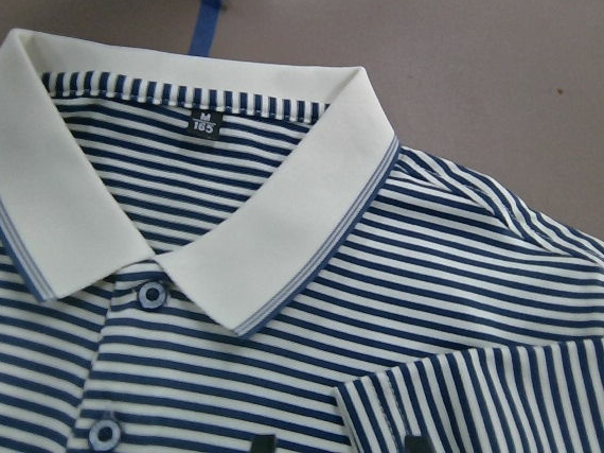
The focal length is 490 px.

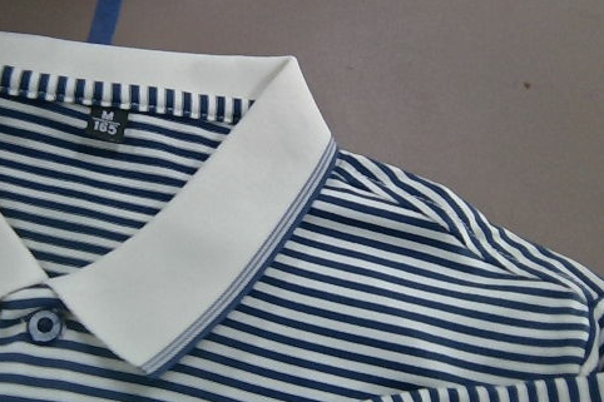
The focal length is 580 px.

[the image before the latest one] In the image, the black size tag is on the left.
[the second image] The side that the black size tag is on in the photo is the left.
